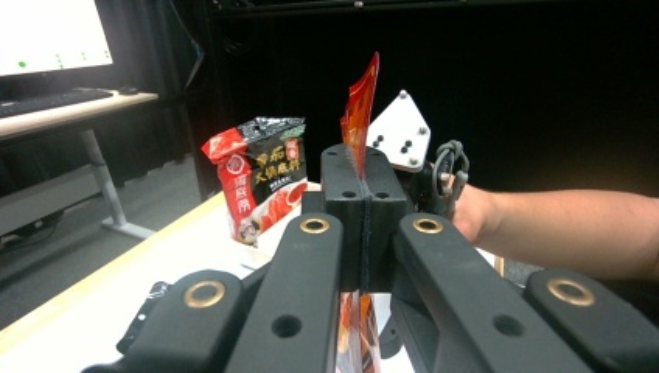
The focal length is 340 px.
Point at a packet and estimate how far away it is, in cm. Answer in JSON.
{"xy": [255, 151], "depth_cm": 46.1}
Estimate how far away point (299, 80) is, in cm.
134.0
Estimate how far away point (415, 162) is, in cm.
22.1
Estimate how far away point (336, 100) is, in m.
1.276
